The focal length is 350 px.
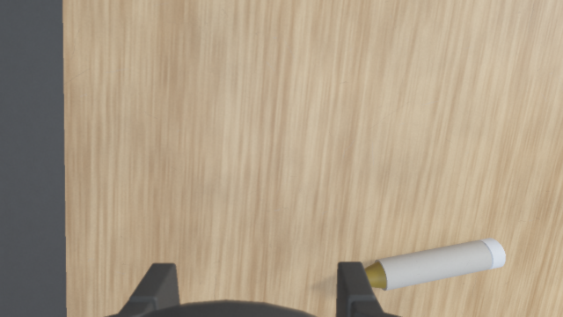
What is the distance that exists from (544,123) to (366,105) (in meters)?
0.109

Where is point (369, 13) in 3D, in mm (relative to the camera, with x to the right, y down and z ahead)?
(43, -71, 171)

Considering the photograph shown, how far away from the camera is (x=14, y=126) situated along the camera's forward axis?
155 mm

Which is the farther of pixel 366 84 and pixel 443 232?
pixel 443 232

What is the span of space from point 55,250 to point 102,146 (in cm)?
5.7

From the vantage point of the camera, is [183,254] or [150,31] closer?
[150,31]

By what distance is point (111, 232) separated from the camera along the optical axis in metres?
0.170

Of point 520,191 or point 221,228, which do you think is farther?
point 520,191

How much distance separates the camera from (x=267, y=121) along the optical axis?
0.566ft

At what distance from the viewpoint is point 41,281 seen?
170 millimetres

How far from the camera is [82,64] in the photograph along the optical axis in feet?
0.506

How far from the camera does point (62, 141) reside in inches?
6.27

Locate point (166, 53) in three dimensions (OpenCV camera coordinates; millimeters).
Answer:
(-53, -48, 159)

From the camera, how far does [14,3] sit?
0.479ft

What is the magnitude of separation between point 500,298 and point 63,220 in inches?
10.01

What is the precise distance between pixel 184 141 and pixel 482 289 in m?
0.199

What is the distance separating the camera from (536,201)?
20.8 centimetres
